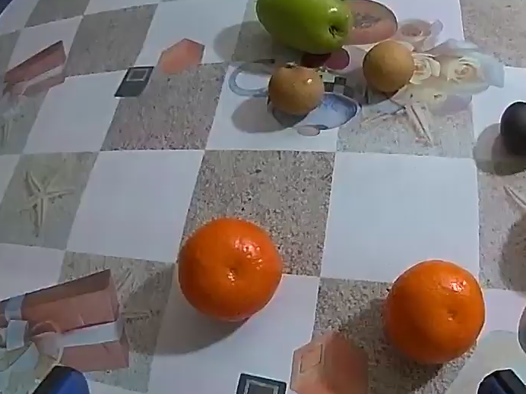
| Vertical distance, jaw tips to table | 5.3 cm |
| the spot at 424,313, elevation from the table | 3.0 cm |
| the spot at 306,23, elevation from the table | 2.4 cm |
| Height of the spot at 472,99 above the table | 0.0 cm |
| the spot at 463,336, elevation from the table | 2.5 cm |
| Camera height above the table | 18.3 cm |
